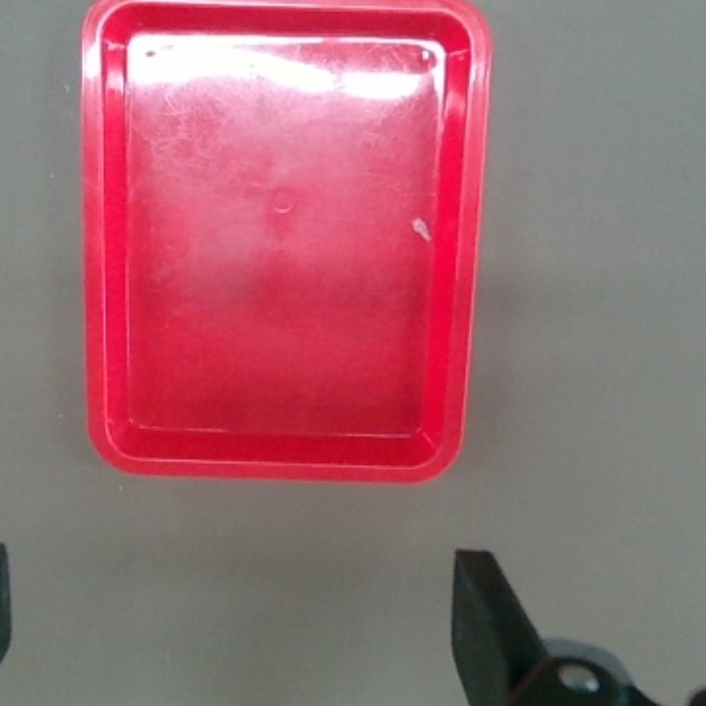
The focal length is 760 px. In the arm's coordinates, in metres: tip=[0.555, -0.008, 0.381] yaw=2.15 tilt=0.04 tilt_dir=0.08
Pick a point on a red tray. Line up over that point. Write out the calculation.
Red tray: at (104, 210)
Where the gripper would land: (279, 292)
Offset right in the picture: about -0.115 m
Offset up in the picture: about 0.062 m
Picture right, in the arm's axes = (cos(yaw), sin(yaw)) = (cos(2.15), sin(2.15)) = (-0.547, 0.837)
Picture up, in the arm's axes = (-sin(yaw), cos(yaw)) = (-0.837, -0.547)
Move = offset right * picture right + offset up * picture up = -0.115 * (-0.547, 0.837) + 0.062 * (-0.837, -0.547) = (0.011, -0.130) m
New position = tip + move = (0.555, -0.008) + (0.011, -0.130) = (0.566, -0.138) m
Distance to move = sqrt(0.011^2 + (-0.130)^2) = 0.130 m
Already lined up (within 0.02 m)? 0.130 >= 0.02, so no
